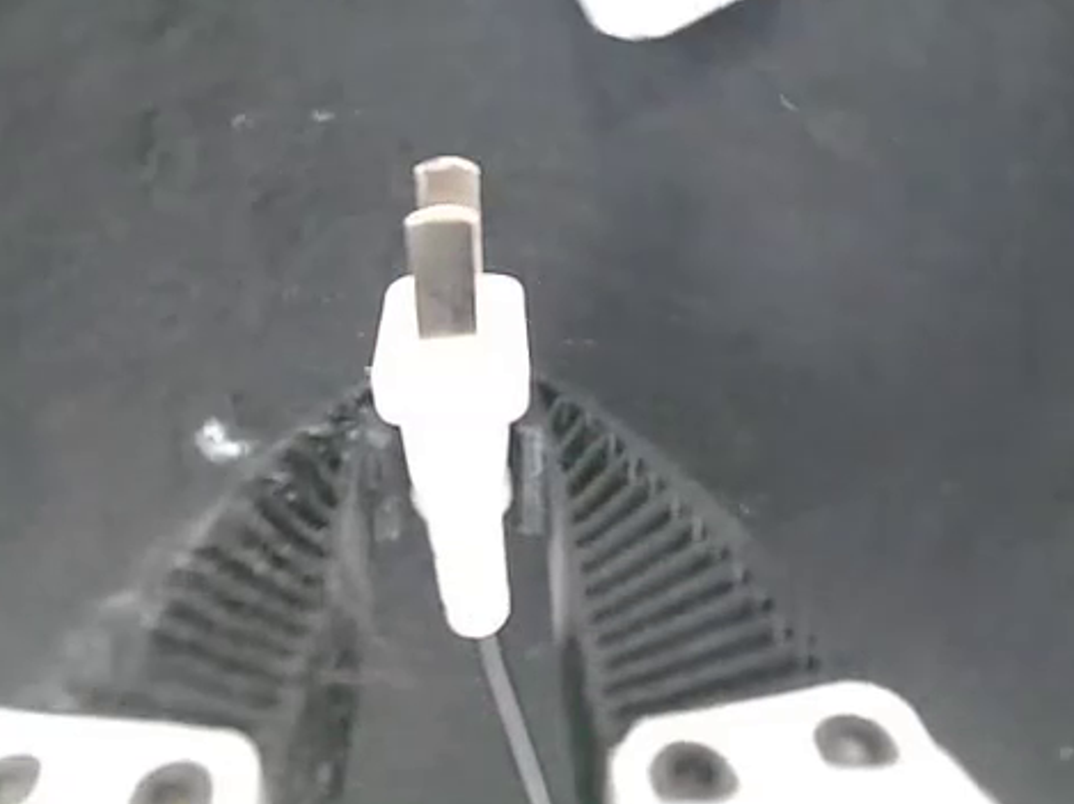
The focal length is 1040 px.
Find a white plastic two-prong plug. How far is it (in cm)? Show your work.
Pixel: (449, 369)
Edges: (374, 398), (527, 398)
Span in the image = 527 - 374 = 153 px
Actual span ≈ 1.7 cm
Distance = focal length * actual span / span in the image = 1040 * 1.7 / 153 = 11.6 cm
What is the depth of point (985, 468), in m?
0.168
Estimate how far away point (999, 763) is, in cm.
18.2
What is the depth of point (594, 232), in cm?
15.1
